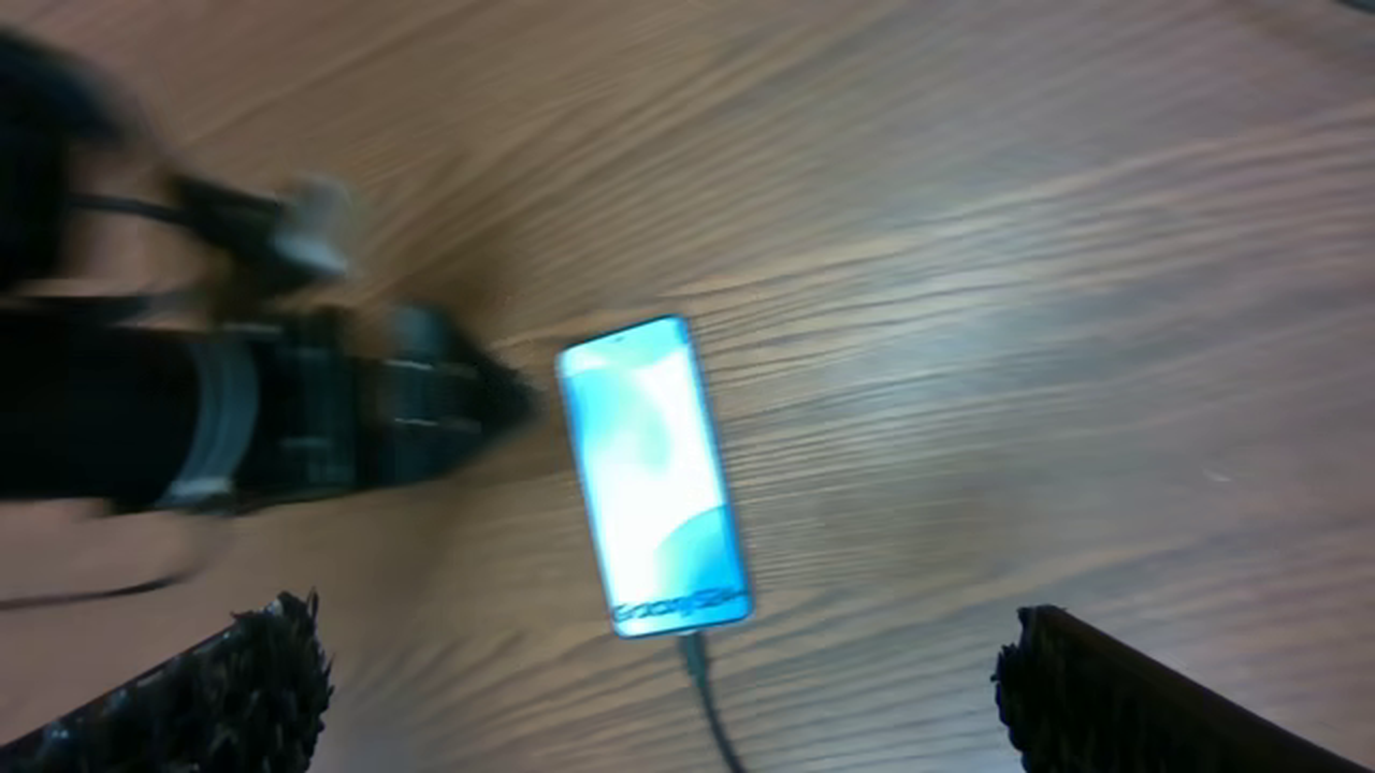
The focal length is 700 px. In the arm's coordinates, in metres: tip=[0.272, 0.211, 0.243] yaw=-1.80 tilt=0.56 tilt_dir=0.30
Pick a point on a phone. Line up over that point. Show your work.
Phone: at (660, 514)
Going straight down, the gripper lands at: (842, 479)
Error right in the picture ≈ -0.092 m
Error up in the picture ≈ -0.021 m
Picture right, in the arm's axes = (cos(yaw), sin(yaw)) = (cos(-1.80), sin(-1.80)) = (-0.227, -0.974)
Picture up, in the arm's axes = (-sin(yaw), cos(yaw)) = (0.974, -0.227)
Move = error right × picture right + error up × picture up = -0.092 × (-0.227, -0.974) + (-0.021) × (0.974, -0.227) = (0.000, 0.094) m
Goal = tip + move = (0.272, 0.211) + (0.000, 0.094) = (0.272, 0.305) m
Length of the move = √(0.000² + 0.094²) = 0.094 m
Lined up already (within 0.02 m)? 0.094 ≥ 0.02, so no
